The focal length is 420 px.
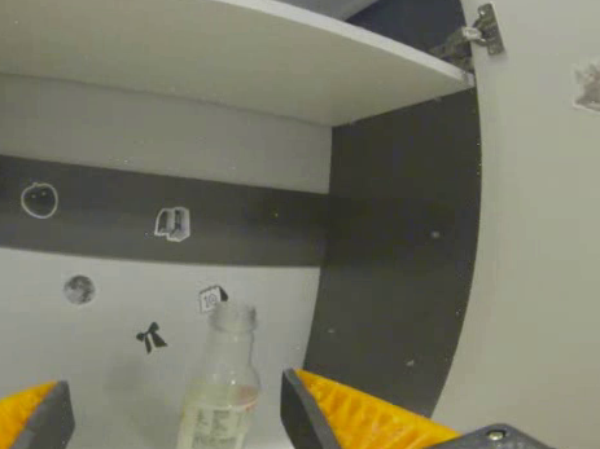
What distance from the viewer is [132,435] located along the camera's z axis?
388 millimetres

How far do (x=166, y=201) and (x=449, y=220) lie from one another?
0.329 meters

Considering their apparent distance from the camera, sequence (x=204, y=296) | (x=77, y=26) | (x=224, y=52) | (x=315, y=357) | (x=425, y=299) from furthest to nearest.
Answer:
1. (x=315, y=357)
2. (x=204, y=296)
3. (x=425, y=299)
4. (x=224, y=52)
5. (x=77, y=26)

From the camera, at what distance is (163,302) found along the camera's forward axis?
1.604ft

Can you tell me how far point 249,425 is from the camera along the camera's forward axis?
34.2 cm

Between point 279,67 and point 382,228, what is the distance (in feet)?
0.834

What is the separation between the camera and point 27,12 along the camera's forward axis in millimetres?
234

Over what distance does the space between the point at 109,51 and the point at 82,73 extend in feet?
0.269

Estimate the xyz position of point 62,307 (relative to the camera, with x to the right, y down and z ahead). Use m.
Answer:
(-0.271, 0.121, 0.425)

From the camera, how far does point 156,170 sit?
47.2cm

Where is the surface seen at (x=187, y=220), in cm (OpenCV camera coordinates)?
(-13.8, -0.5, 49.6)

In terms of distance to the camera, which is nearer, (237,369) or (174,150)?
(237,369)

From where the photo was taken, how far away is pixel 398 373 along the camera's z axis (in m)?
0.458

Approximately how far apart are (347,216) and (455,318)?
0.770 ft

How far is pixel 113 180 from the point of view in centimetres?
44.6

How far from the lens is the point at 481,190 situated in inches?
15.38

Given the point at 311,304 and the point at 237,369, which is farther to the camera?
the point at 311,304
